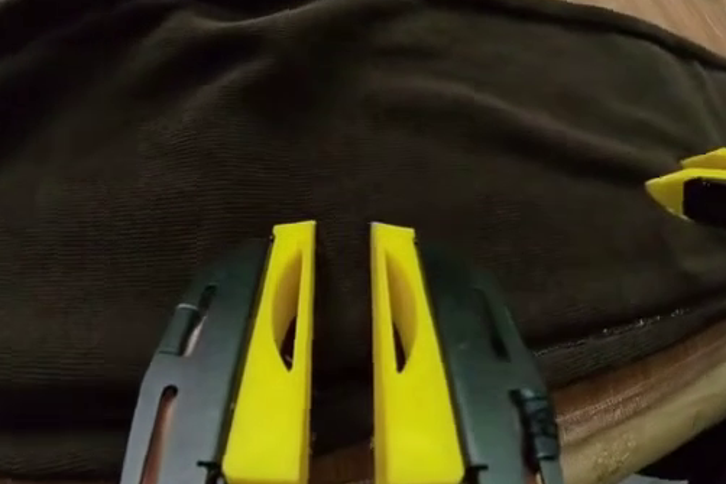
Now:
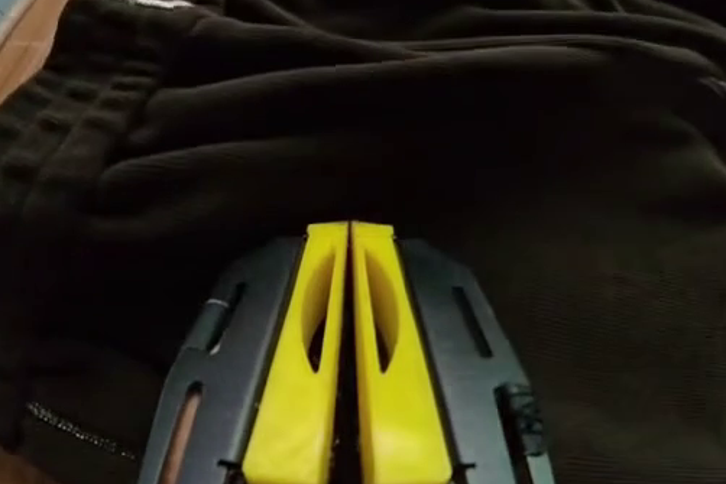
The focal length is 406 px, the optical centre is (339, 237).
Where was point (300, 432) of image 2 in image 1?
moved
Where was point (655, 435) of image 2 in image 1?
[80, 337]
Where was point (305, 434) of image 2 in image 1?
moved
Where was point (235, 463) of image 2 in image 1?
on the gripper
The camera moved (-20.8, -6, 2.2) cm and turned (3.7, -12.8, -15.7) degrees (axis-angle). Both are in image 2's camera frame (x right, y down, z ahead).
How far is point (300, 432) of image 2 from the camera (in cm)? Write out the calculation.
Same point in image 1: it moved, so can't triangulate
Depth ≈ 6.8 cm
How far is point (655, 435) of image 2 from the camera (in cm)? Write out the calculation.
Same point in image 1: (80, 337)
Lens distortion: too large to triangulate
Depth ≈ 12.8 cm
